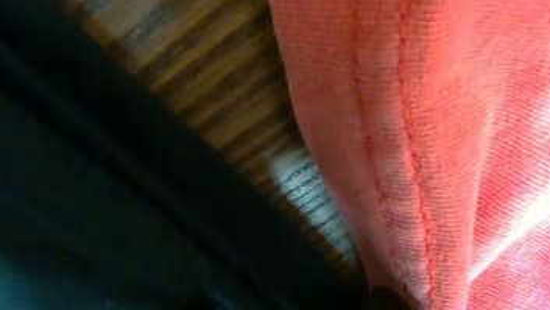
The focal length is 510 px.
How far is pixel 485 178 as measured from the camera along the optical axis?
3.15 inches

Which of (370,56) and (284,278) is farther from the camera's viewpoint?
(284,278)

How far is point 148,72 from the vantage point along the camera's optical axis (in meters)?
0.07

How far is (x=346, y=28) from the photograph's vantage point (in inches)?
2.64

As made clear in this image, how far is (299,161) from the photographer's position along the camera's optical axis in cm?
8.2

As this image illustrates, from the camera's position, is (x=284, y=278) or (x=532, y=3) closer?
(x=532, y=3)

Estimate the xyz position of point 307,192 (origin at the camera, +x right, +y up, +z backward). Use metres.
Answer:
(0.006, -0.006, -0.085)

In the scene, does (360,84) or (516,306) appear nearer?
(360,84)

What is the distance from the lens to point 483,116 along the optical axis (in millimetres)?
75

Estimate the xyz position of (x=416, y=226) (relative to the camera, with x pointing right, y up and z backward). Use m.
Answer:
(0.022, -0.011, -0.079)

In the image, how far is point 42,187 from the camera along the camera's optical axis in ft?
0.26

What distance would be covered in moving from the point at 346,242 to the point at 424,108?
30 millimetres

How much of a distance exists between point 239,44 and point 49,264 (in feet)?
0.17

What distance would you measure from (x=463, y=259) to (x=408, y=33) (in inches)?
1.57

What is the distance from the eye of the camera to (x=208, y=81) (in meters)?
0.07

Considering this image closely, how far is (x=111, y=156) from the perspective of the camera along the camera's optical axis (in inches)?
3.07

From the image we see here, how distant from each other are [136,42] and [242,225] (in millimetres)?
34

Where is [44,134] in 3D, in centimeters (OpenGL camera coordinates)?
(-3.5, 0.3, -7.8)

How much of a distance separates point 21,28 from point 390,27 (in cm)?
5.0

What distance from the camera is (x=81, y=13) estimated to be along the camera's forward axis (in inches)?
2.70

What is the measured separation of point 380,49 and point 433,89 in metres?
0.01
